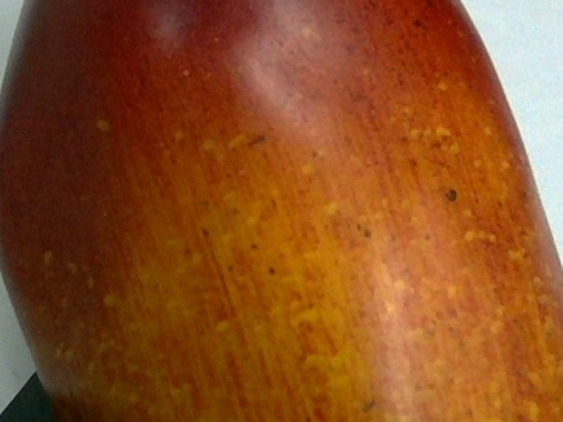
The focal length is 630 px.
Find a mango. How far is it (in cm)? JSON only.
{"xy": [287, 219], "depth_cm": 5.8}
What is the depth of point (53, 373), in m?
0.06
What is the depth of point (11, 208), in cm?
6.8
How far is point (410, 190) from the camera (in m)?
0.06
